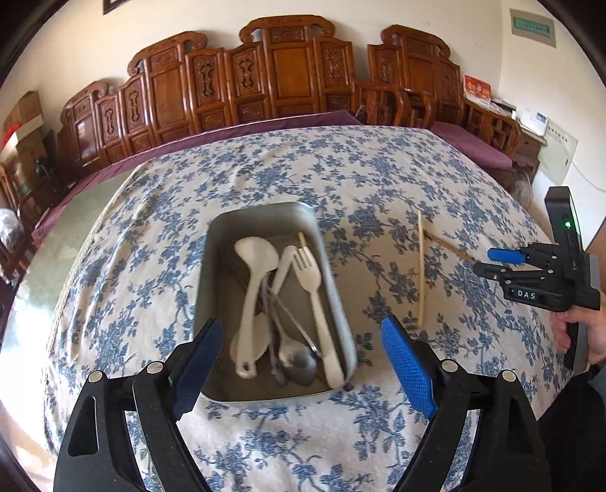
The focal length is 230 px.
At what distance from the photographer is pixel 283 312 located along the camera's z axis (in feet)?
0.766

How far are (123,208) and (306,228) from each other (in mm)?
437

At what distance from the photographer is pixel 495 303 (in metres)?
0.217

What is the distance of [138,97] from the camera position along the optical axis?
86.3 centimetres

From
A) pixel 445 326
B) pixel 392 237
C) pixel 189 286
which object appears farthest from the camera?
pixel 392 237

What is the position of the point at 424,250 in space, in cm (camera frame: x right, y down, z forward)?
(16.3, -1.0, 28.2)

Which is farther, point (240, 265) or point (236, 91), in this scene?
point (236, 91)

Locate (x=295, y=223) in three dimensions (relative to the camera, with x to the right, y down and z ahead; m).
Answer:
(-0.009, -0.043, 0.288)

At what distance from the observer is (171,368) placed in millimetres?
68

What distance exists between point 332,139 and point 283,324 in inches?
19.74

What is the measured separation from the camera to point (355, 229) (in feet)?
1.023

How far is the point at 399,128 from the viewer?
63.0 cm

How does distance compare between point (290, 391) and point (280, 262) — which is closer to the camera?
point (290, 391)

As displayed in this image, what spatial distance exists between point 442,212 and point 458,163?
276 millimetres

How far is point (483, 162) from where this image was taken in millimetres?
765

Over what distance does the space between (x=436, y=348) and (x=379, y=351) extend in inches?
2.46

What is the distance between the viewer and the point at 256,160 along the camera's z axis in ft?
1.532

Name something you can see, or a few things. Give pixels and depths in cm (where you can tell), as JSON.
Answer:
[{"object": "white plastic fork", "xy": [314, 299], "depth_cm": 23.2}, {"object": "white soup spoon", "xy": [252, 272], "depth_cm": 23.2}, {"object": "grey metal tray", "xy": [329, 282]}, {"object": "metal spoon", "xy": [299, 363], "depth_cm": 19.0}, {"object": "cream tablecloth", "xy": [265, 178], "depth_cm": 41.9}]
